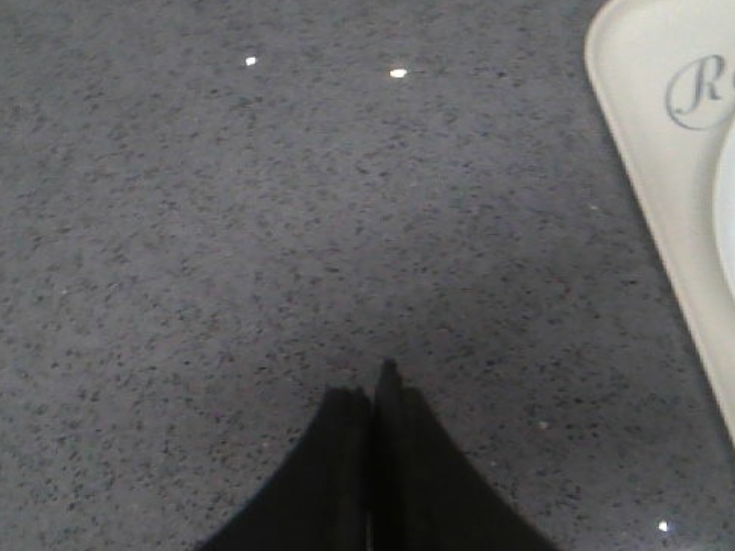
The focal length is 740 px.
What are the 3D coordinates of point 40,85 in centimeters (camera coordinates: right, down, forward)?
(-17.3, -10.0, 39.9)

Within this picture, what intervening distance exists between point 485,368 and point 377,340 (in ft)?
0.160

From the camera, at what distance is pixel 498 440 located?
30.9 cm

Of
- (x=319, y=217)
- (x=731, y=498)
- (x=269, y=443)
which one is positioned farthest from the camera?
(x=319, y=217)

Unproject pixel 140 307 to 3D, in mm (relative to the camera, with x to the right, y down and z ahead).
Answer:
(-108, 15, 355)

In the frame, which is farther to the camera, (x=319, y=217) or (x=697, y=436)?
(x=319, y=217)

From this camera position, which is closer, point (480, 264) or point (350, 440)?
point (350, 440)

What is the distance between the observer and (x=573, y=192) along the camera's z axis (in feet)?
1.087

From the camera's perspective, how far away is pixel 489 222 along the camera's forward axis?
33.5 cm

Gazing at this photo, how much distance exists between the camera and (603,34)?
339 mm

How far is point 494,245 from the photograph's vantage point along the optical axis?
33.2cm

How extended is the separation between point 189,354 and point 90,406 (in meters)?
0.051

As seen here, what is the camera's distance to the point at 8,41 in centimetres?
41.0

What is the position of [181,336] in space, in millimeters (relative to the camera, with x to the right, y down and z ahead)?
(-86, 28, 348)

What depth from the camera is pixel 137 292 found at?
1.173 feet

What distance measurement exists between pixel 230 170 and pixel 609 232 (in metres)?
0.181

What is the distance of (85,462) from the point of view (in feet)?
1.115

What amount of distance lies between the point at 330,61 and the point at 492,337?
0.160 m

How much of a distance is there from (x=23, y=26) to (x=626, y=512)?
0.387 metres

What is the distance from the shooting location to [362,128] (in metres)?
0.359

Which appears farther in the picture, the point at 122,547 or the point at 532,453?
the point at 122,547

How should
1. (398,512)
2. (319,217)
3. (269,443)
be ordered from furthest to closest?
(319,217)
(269,443)
(398,512)

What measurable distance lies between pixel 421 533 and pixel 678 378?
0.254m
